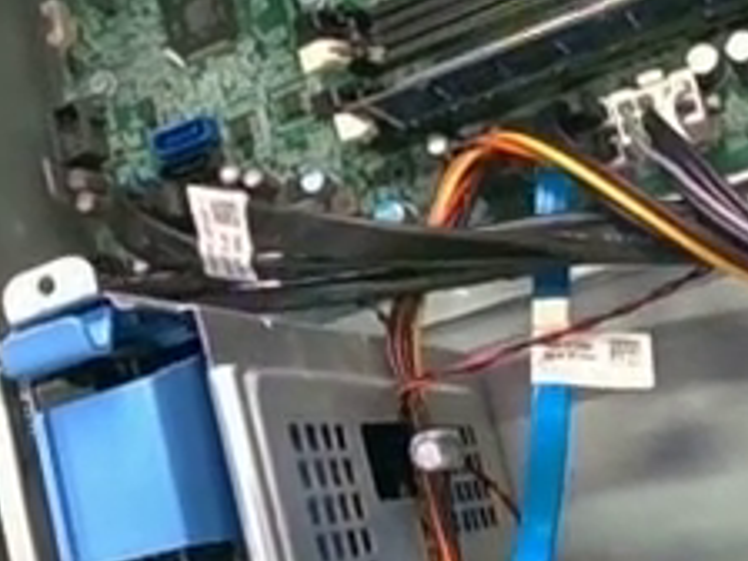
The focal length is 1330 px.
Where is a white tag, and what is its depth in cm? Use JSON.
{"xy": [586, 358], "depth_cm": 27.2}
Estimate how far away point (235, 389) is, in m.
0.209
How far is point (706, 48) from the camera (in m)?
0.297
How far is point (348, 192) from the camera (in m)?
0.341
